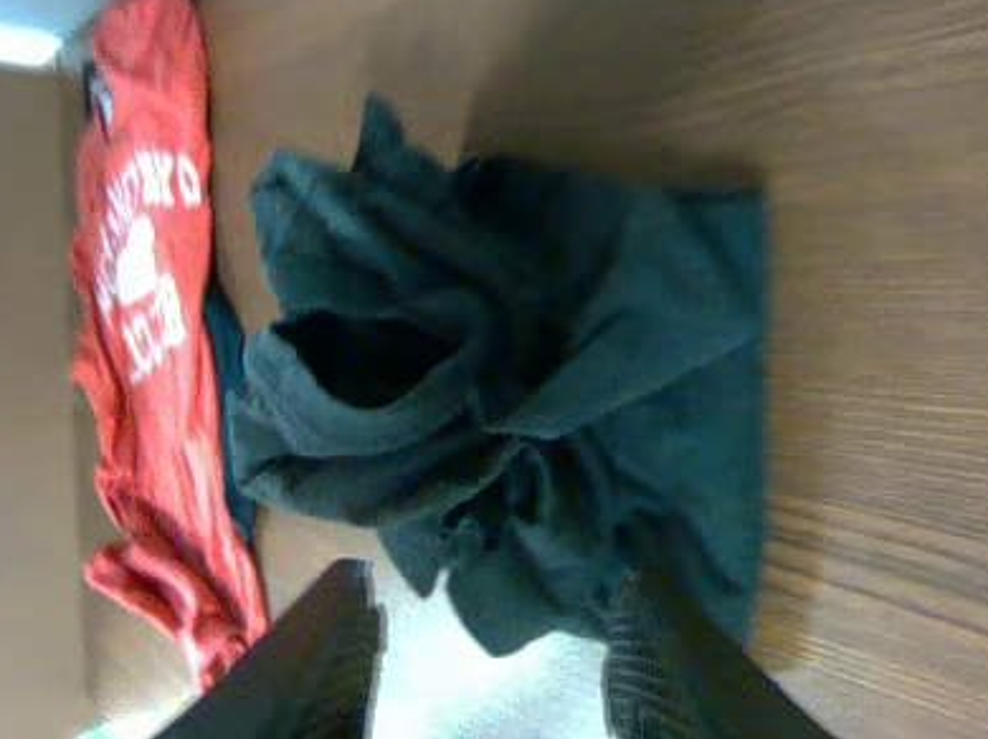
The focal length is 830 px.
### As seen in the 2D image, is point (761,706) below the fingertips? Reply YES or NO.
YES

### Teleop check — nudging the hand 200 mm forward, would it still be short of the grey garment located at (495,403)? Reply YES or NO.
NO

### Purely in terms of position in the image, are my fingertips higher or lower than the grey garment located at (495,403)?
lower

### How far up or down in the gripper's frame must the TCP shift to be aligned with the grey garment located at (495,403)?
down 75 mm

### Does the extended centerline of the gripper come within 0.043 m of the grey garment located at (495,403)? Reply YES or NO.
NO

